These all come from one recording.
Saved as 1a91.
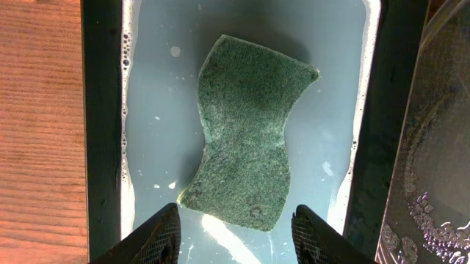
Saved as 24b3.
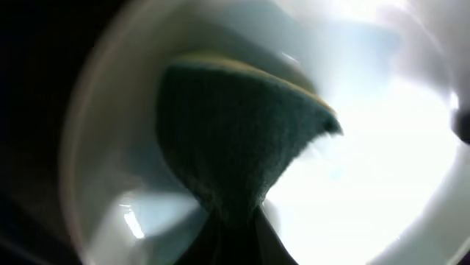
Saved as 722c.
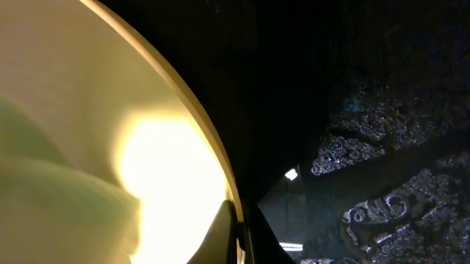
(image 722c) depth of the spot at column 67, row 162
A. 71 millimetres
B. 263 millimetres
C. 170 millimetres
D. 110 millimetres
D. 110 millimetres
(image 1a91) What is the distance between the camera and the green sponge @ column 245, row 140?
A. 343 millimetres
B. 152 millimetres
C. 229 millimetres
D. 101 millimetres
B. 152 millimetres
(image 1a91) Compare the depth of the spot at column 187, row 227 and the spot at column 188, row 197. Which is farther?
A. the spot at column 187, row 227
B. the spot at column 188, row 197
A. the spot at column 187, row 227
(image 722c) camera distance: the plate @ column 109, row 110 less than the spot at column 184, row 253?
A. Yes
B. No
A. Yes
